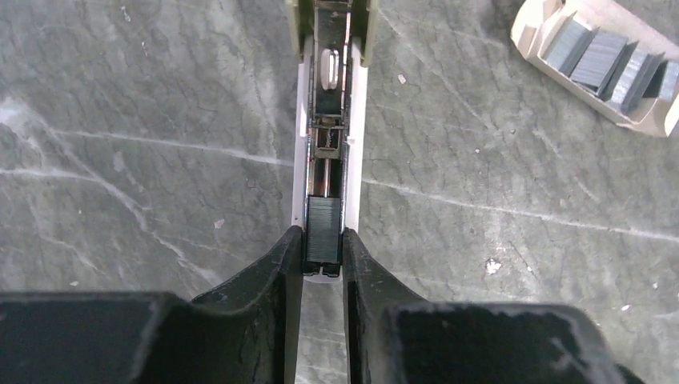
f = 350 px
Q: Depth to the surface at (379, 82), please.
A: 6.2 in
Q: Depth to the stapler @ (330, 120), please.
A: 5.1 in
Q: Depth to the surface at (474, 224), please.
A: 6.4 in
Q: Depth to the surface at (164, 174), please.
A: 6.3 in
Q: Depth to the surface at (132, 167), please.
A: 6.3 in
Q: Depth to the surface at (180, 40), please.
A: 6.2 in
